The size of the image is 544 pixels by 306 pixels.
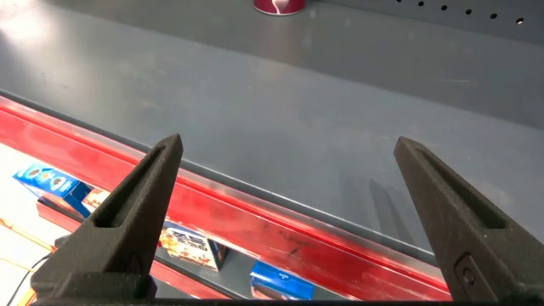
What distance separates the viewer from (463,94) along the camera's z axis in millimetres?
216

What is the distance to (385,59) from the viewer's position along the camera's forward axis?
0.799ft

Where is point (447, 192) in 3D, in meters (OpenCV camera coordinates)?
(0.057, 0.013, 0.089)

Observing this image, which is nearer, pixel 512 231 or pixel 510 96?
pixel 512 231

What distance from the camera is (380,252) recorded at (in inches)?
5.60

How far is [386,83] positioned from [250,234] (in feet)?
0.52

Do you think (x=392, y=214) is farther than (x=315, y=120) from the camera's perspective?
No

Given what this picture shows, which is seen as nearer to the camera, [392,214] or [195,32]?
[392,214]

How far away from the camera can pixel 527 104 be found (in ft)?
0.69

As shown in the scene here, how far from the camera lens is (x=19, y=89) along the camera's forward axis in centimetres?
21.2

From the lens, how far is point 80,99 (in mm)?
205

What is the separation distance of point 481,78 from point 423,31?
7.8 cm

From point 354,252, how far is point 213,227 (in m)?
0.09

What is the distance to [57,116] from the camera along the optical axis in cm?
19.9

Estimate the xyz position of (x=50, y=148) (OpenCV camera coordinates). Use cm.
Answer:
(-15.8, -0.3, 19.9)

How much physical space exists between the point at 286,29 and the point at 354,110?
12.3 cm

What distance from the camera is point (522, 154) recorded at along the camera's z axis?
180 mm

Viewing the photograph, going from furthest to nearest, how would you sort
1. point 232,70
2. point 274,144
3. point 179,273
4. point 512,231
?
1. point 179,273
2. point 232,70
3. point 274,144
4. point 512,231

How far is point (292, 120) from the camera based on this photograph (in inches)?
7.72

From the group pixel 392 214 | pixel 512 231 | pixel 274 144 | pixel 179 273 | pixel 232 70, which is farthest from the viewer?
pixel 179 273

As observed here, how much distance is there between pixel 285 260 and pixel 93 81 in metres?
0.20

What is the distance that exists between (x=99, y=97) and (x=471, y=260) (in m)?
0.24

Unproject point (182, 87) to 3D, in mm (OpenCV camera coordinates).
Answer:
(-69, -50, 217)
